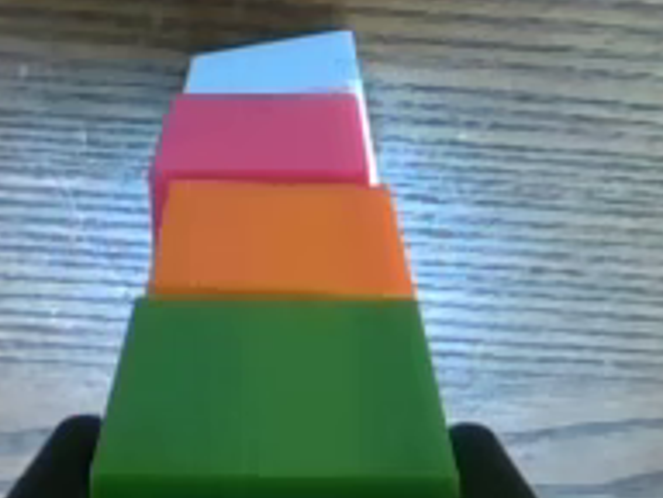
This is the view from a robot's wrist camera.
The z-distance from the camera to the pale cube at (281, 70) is 16.5 cm.
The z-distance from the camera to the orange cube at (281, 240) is 11.4 cm.
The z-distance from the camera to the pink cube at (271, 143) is 13.7 cm.
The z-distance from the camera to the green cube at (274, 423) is 8.8 cm.
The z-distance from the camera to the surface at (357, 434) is 8.8 cm.
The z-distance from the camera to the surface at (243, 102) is 14.9 cm.
